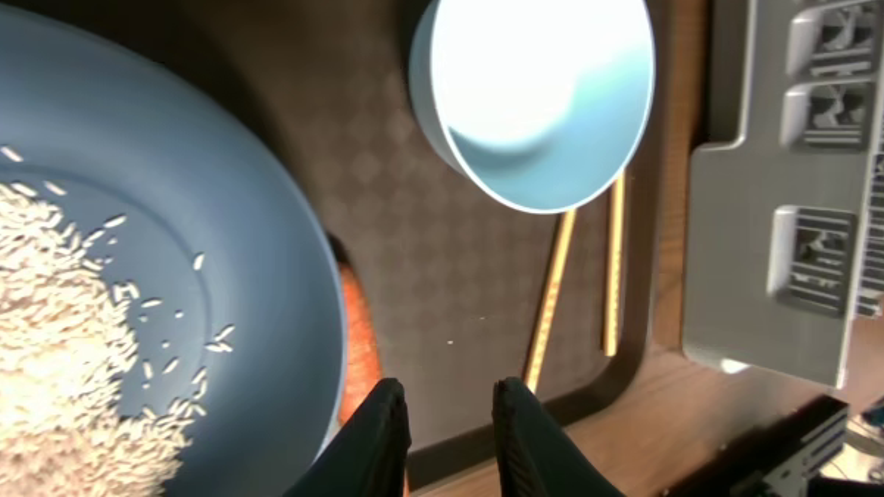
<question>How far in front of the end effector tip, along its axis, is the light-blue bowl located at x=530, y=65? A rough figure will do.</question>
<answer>Roughly 0.18 m.</answer>
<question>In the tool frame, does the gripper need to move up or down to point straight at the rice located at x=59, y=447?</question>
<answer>Down.</answer>
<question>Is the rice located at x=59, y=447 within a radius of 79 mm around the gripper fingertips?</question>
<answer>No.</answer>
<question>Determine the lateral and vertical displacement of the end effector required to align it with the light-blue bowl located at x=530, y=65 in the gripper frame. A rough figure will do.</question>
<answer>0.04 m to the right, then 0.04 m up.</answer>
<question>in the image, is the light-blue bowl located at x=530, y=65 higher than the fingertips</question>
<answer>Yes.</answer>
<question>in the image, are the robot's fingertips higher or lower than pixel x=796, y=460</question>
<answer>Higher.</answer>
